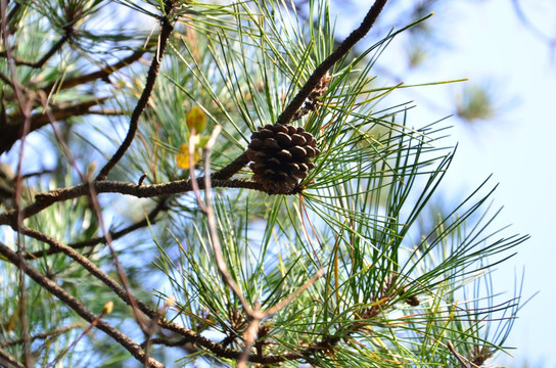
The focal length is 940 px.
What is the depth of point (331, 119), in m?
0.795
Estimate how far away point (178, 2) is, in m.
0.817
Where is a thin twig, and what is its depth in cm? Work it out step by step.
Location: (214, 230)
Endpoints: (216, 126), (250, 318)
Apparent size = √((250 - 216)² + (318 - 126)²) = 195 px
Actual size ≈ 11.3 cm
Depth = focal length × actual size / apparent size = 940 × 11.3 / 195 = 54.5 cm
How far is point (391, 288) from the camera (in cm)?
83.8
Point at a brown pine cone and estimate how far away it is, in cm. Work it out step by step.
Location: (281, 156)
Endpoints: (261, 184), (302, 128)
Apparent size = √((302 - 261)² + (184 - 128)²) = 69 px
Actual size ≈ 5.5 cm
Depth = focal length × actual size / apparent size = 940 × 5.5 / 69 = 74.9 cm
